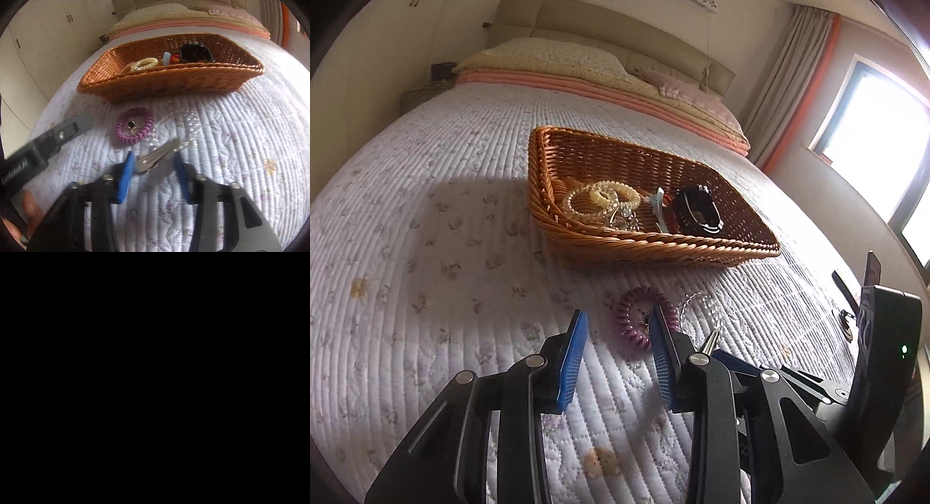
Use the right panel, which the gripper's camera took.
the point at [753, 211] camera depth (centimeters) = 28.7
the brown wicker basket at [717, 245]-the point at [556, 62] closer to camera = brown wicker basket at [717, 245]
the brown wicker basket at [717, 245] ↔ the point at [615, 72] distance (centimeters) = 111.5
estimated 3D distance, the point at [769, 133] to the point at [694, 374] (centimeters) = 226.2
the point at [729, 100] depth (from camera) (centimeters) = 171.0
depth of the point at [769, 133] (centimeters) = 156.9
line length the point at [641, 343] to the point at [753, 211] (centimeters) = 24.4
